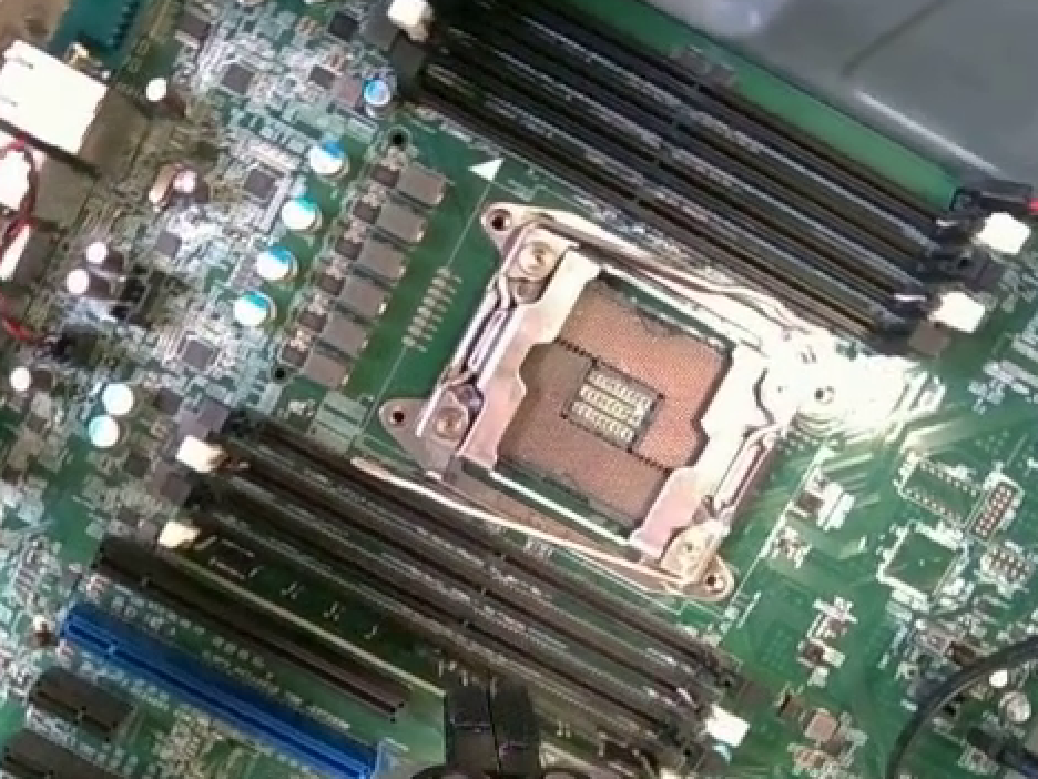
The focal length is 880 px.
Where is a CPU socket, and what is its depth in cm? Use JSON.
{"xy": [617, 393], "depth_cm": 22.4}
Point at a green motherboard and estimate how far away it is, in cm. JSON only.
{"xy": [914, 533], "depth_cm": 22.6}
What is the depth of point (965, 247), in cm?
20.8
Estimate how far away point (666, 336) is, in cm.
22.1
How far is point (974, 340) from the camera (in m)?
0.22
